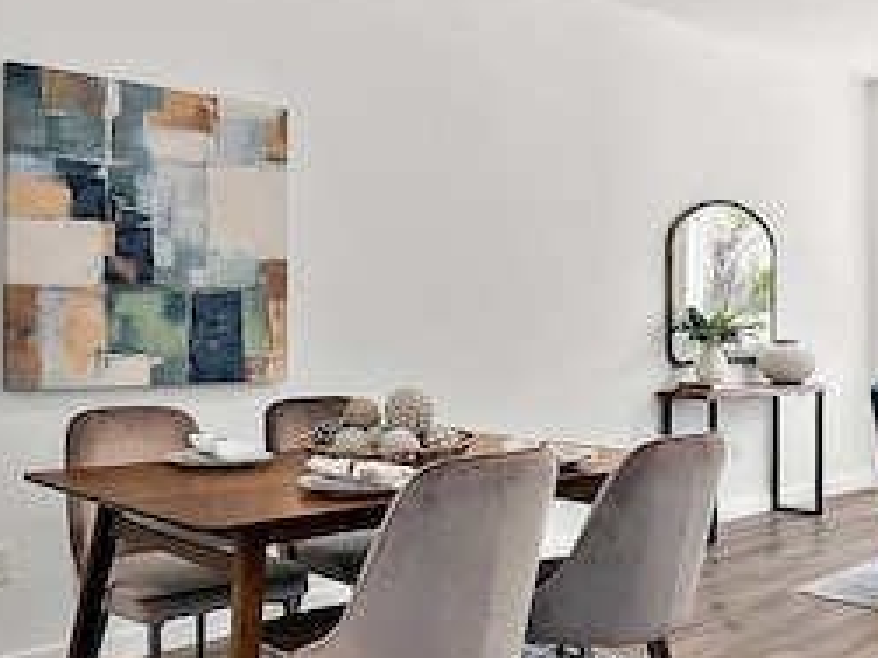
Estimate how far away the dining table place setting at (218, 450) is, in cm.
276.4
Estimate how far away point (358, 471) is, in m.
2.372
